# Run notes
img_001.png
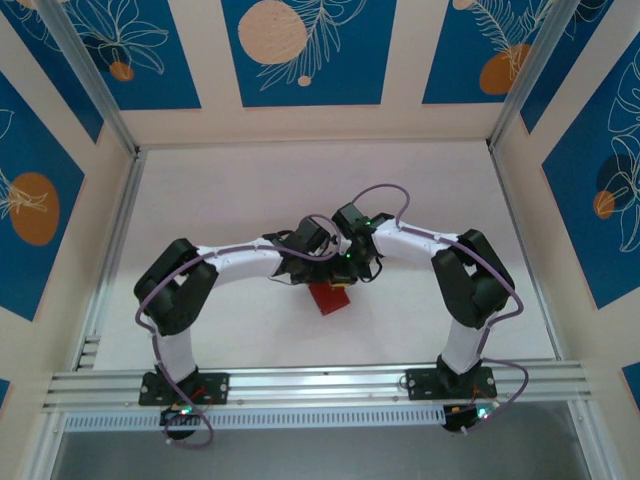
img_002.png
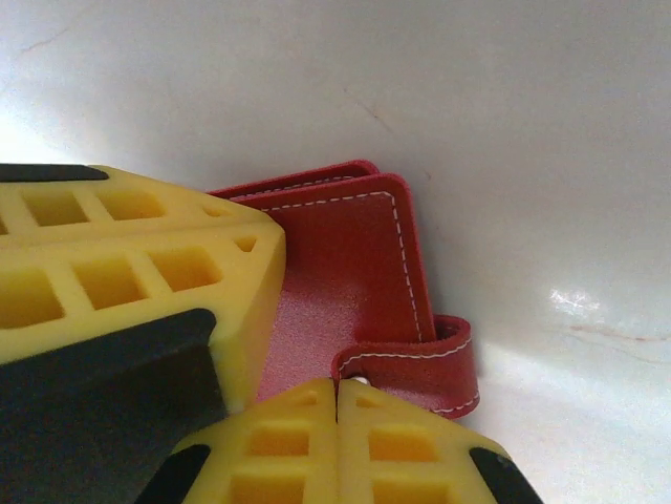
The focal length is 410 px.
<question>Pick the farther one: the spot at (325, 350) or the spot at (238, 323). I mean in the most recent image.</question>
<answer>The spot at (325, 350).</answer>
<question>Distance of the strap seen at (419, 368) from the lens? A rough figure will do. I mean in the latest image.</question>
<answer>9 cm.</answer>
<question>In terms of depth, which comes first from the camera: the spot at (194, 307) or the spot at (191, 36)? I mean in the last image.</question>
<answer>The spot at (194, 307).</answer>
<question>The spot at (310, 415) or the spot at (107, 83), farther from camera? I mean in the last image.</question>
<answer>The spot at (107, 83).</answer>
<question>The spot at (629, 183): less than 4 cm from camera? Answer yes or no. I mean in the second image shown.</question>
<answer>No.</answer>
